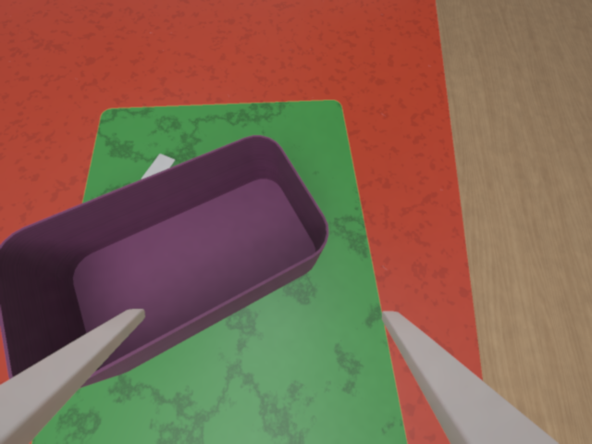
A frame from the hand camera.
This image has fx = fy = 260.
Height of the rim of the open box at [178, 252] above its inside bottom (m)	0.068
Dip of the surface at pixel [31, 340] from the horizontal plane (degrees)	90
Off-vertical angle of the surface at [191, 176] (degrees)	0
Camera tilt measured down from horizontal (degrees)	69
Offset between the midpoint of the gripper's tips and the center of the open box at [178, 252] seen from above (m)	0.087
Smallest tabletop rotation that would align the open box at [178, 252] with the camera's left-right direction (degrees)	29
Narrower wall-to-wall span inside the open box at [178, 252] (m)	0.109
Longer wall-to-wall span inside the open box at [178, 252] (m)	0.208
